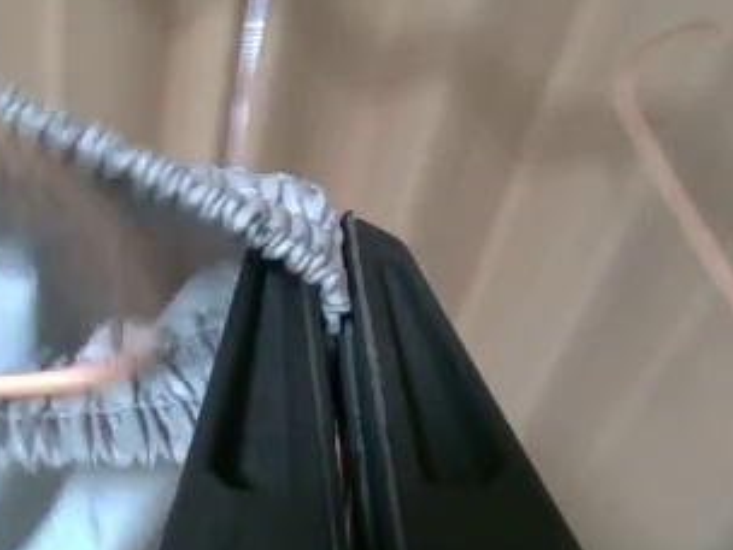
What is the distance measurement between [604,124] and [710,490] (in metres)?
0.43

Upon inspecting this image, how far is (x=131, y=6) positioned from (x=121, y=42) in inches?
1.50

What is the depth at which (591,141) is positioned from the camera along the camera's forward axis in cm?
66.0

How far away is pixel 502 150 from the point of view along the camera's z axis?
682mm

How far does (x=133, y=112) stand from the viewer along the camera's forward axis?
739 millimetres

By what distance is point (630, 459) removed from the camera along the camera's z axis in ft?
2.81

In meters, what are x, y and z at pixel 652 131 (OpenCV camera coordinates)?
(0.222, -0.113, 0.643)

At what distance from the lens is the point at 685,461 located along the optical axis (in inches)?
33.01

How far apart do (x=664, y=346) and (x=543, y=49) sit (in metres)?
0.31

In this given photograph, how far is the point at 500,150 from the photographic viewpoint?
2.236 feet

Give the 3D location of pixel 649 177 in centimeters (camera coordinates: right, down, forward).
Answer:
(22.8, -7.9, 66.7)

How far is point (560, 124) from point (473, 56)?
9.1cm

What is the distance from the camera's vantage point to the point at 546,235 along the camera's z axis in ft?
2.37

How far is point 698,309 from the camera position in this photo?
2.398 ft

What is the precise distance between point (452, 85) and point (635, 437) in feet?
1.39

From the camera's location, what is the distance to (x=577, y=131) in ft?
2.15

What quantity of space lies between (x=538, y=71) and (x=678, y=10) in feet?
0.34

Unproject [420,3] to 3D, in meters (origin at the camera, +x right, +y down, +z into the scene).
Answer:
(0.041, -0.211, 0.616)
